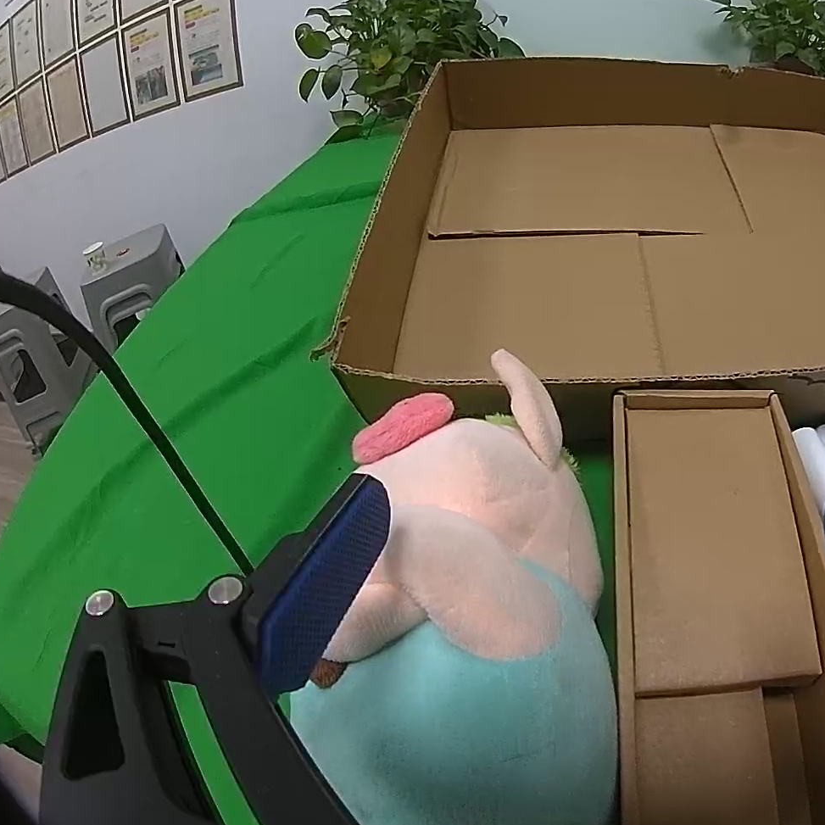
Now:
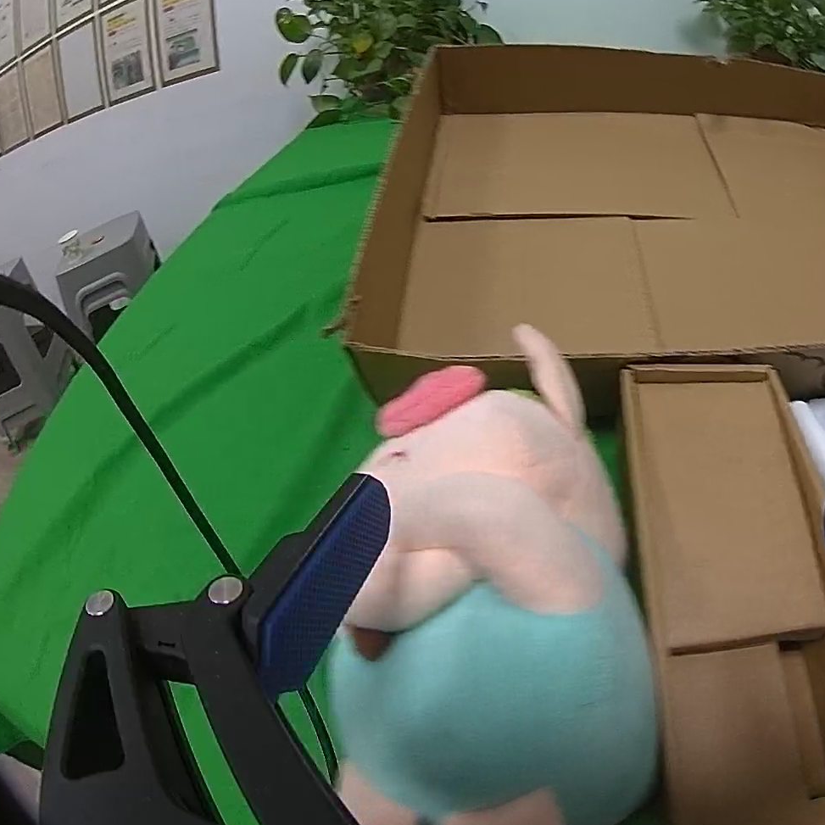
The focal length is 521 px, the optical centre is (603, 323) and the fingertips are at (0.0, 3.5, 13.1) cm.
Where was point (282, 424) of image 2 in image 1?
[281, 440]
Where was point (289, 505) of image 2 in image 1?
[285, 518]
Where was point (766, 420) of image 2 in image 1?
[767, 448]
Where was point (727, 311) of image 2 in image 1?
[737, 331]
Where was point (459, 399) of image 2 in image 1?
[427, 428]
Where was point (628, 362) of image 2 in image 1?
[620, 387]
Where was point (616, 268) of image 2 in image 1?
[622, 286]
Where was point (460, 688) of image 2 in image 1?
[403, 726]
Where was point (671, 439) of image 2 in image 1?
[660, 469]
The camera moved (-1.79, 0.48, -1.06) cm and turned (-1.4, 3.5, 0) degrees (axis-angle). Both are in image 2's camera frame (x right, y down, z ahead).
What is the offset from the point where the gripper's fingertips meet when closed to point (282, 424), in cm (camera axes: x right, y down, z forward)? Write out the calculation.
Match in image 1: (281, 440)
Lens distortion: too large to triangulate
Estimated depth ≈ 27.4 cm
Right of the camera ≈ -19.9 cm
Down from the camera ≈ 6.3 cm
From the fingertips = (right, down, depth) - fingertips = (-19.9, 6.3, 27.4) - (0.0, 3.5, 13.1) = (-19.9, 2.8, 14.3) cm
Between the fingers? no
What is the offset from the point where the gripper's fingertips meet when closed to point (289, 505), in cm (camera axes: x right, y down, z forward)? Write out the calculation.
Match in image 1: (285, 518)
Lens distortion: too large to triangulate
Estimated depth ≈ 23.0 cm
Right of the camera ≈ -16.8 cm
Down from the camera ≈ 9.8 cm
From the fingertips = (right, down, depth) - fingertips = (-16.8, 9.8, 23.0) - (0.0, 3.5, 13.1) = (-16.8, 6.3, 9.9) cm
Between the fingers? no
